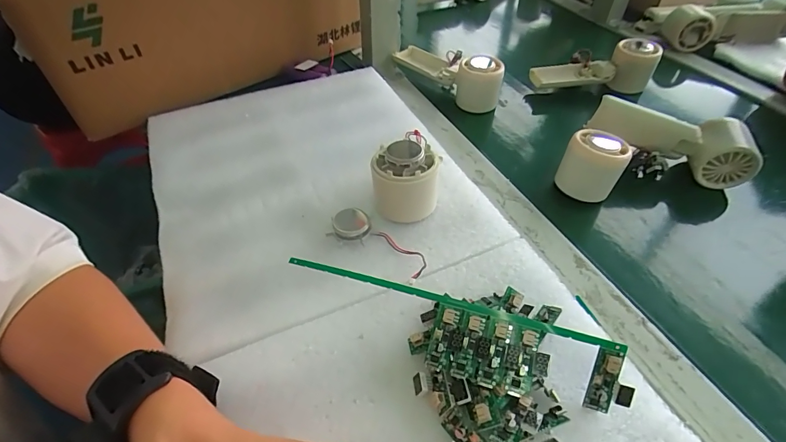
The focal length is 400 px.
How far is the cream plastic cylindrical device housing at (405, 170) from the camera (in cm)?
33.3
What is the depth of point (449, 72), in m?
0.51
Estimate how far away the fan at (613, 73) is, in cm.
54.6
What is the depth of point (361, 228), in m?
0.31
